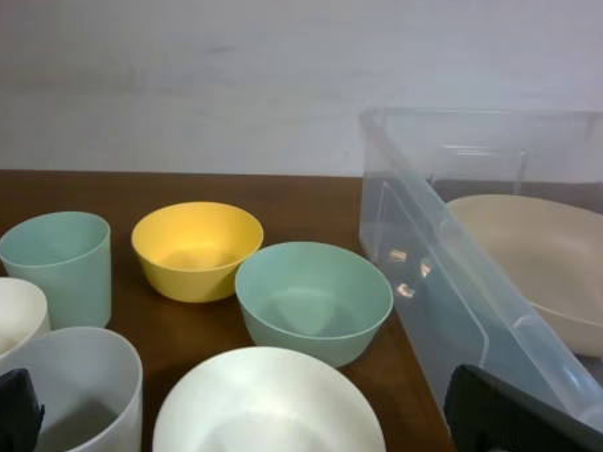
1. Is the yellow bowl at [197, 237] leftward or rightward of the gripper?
left
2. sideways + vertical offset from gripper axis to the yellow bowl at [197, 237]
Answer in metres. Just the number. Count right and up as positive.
(-0.052, -0.123)
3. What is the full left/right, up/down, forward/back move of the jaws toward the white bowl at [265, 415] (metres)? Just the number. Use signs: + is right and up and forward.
(0.012, -0.150, 0.126)
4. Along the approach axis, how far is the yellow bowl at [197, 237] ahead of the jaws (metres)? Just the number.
0.331
